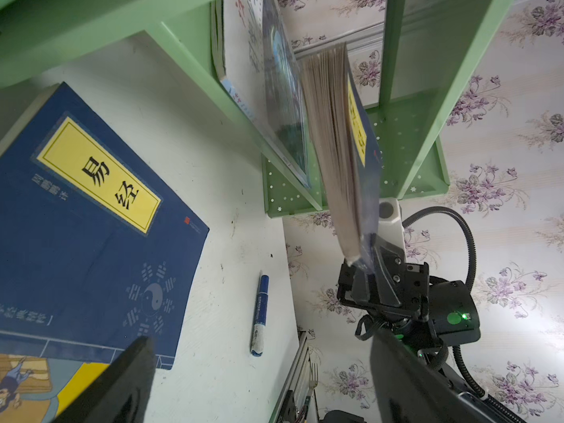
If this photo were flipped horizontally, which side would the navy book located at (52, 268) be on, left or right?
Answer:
Right.
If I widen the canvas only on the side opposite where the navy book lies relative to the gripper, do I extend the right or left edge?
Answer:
Right.
